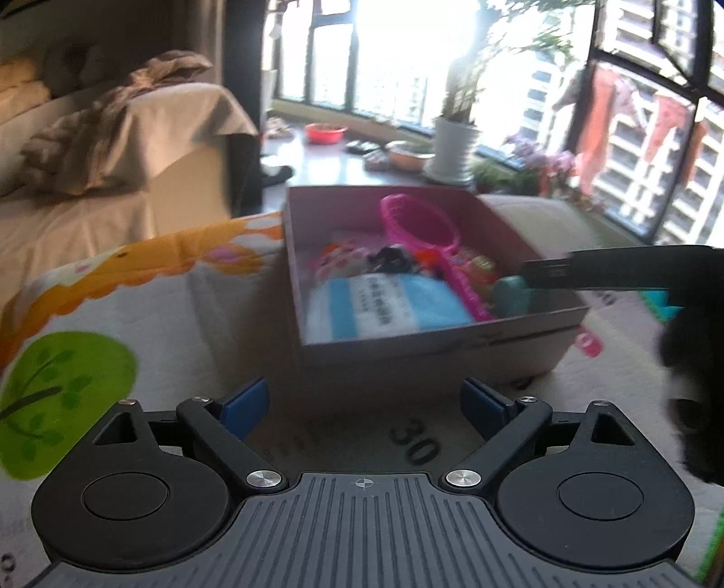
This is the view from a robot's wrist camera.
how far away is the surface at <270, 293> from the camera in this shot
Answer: It's about 27.8 centimetres away.
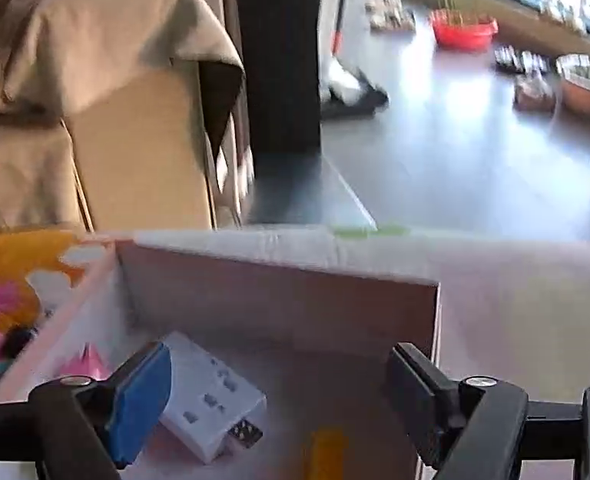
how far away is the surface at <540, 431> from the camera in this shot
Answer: It's about 8.7 centimetres away.
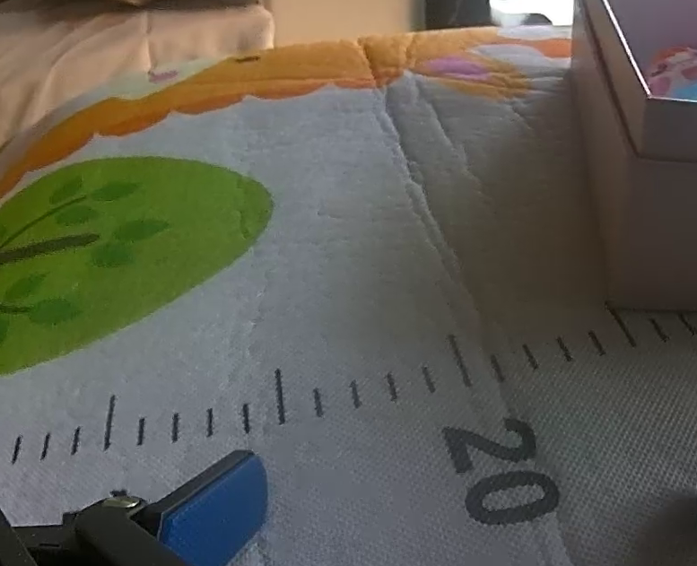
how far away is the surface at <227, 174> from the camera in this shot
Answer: It's about 28.3 centimetres away.
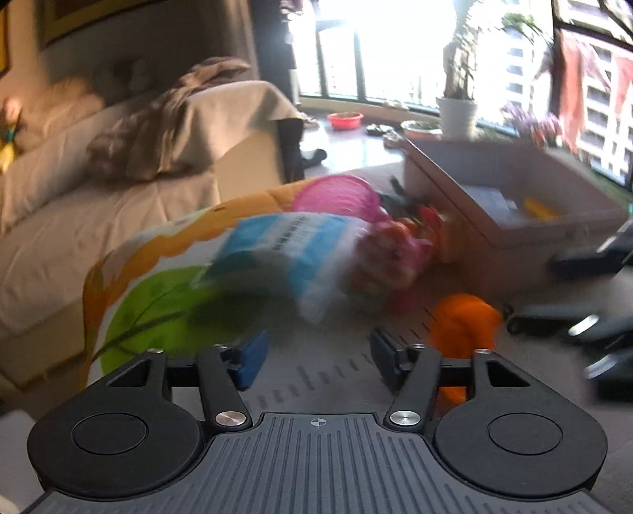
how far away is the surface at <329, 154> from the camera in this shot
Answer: It's about 207.5 centimetres away.
